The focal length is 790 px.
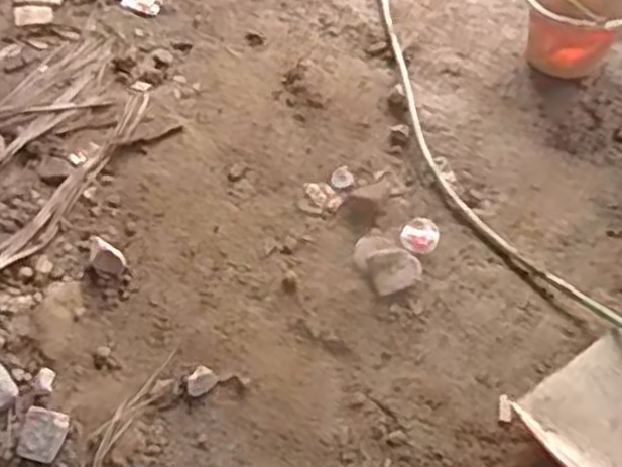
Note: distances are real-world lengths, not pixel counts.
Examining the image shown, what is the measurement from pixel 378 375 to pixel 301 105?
0.77 m

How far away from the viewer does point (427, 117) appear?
2.06 meters

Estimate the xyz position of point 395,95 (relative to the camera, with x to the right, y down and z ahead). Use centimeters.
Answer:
(21.4, -35.5, 207.9)

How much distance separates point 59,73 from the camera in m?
2.13

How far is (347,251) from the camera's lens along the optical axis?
1841 millimetres

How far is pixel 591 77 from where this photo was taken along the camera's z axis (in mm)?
2147

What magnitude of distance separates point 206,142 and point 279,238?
34.1 cm

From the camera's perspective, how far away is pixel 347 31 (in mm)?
2217

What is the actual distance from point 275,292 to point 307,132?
1.517 feet

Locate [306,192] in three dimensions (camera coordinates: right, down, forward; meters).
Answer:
(-0.012, -0.101, 1.951)

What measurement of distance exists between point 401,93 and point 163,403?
1.01 m

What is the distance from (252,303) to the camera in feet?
5.83

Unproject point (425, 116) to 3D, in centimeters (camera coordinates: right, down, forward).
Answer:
(28.8, -29.7, 205.9)

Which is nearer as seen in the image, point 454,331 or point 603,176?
point 454,331

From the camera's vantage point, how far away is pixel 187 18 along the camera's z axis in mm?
2298

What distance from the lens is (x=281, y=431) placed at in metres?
1.60

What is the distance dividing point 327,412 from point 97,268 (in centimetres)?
61.5

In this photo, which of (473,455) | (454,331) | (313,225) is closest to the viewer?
(473,455)

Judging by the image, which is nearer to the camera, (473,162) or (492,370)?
(492,370)

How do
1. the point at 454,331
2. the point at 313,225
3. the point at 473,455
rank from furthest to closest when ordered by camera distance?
the point at 313,225
the point at 454,331
the point at 473,455

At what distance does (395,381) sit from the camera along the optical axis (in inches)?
65.24

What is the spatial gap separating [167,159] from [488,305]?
84.6 centimetres
